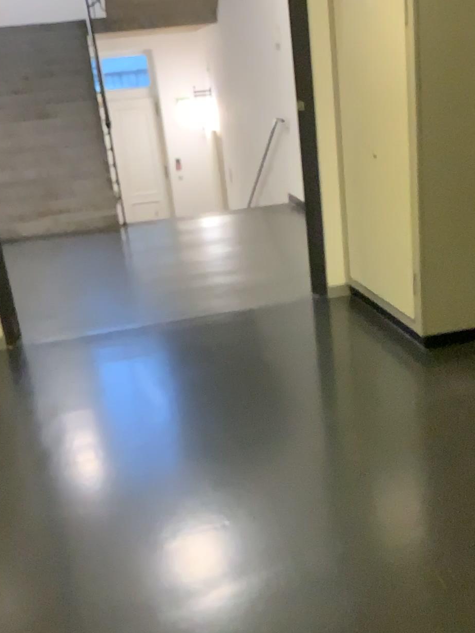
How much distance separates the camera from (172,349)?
4622 millimetres

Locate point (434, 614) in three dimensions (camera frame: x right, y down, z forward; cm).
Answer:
(54, 82, 218)

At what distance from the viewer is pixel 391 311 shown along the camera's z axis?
4.59 meters

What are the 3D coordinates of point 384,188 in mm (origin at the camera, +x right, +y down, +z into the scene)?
(770, -669, 4335)

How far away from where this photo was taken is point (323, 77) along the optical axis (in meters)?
4.98

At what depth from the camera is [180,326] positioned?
5029 mm

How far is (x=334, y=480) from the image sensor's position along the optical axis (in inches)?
118

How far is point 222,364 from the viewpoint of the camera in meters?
4.30

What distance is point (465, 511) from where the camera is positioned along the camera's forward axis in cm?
268

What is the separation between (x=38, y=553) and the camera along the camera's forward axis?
2.75 m

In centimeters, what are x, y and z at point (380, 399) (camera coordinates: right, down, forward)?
(64, 37, 367)

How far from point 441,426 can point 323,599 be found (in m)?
1.24

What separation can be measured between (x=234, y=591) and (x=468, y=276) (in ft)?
7.51

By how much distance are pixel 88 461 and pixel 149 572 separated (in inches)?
36.7

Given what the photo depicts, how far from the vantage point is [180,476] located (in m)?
3.17
